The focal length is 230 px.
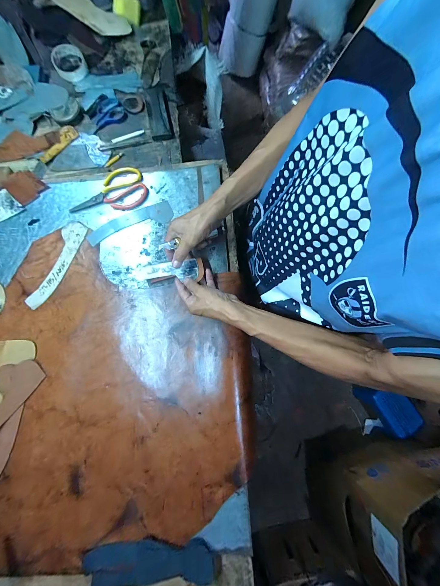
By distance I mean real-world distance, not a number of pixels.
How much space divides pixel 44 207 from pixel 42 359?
0.347m

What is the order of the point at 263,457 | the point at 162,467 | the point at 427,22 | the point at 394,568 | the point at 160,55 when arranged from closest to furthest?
the point at 427,22, the point at 162,467, the point at 160,55, the point at 394,568, the point at 263,457

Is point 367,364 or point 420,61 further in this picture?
point 367,364

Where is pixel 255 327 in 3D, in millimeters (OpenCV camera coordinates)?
(59, 56, 371)

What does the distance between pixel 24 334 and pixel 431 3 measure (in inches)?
26.90

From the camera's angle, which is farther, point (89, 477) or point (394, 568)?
point (394, 568)

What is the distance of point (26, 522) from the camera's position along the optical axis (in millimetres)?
409

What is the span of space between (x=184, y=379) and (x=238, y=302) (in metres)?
0.195

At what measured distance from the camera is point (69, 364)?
0.455 m

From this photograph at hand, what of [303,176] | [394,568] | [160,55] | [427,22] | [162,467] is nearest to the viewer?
[427,22]

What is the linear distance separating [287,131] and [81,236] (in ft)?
1.524

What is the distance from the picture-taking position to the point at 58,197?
1.749 ft

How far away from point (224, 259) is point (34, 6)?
866 millimetres

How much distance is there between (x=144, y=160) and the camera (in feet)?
1.887

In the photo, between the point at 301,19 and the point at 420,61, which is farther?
the point at 301,19

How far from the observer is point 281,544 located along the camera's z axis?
104.8cm

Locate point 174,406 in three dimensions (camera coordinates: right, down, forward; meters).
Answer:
(-0.089, 0.221, 0.445)

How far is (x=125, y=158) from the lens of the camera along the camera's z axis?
1.886 feet

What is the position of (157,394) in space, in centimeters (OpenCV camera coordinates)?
(-12.3, 20.1, 45.0)

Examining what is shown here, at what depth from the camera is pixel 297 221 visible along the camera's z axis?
0.298 metres

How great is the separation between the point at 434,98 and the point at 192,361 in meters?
0.454

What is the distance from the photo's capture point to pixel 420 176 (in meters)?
0.159

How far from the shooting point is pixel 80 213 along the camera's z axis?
1.721 ft
